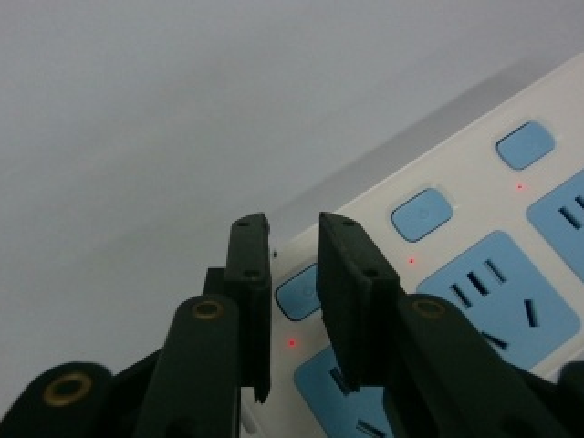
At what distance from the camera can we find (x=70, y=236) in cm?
14.9

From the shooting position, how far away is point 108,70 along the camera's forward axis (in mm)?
170

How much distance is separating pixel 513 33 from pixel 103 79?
0.598 feet

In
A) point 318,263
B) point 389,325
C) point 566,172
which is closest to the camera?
point 389,325

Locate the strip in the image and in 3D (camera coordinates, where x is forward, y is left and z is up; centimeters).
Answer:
[577,108], at (13.6, -9.3, 3.6)

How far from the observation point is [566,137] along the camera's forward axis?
133mm

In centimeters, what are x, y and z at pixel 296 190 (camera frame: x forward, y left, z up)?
(15.8, -0.1, 1.1)

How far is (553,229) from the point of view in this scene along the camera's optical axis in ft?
0.407

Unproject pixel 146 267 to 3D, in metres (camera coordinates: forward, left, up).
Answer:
(0.147, 0.055, -0.018)

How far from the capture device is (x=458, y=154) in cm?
13.1

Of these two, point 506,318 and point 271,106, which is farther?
point 271,106

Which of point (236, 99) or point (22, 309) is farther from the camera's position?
point (236, 99)

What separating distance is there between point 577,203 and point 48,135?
195mm

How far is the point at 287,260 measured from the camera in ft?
0.369

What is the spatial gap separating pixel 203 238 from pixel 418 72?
116 mm

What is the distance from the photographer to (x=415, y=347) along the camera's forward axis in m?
0.063

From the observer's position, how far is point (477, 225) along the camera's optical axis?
4.88 inches

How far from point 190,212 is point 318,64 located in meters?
0.085
